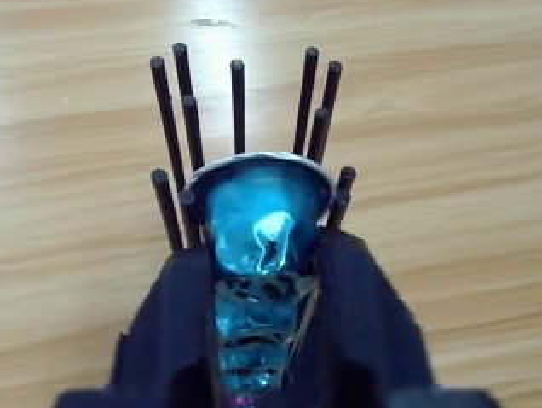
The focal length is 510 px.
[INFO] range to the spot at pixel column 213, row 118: 0.385 metres
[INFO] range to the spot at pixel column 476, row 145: 0.386 metres
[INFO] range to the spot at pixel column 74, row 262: 0.317 metres
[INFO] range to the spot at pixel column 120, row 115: 0.382 metres
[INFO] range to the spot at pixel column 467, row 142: 0.386 metres
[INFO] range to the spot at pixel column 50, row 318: 0.296 metres
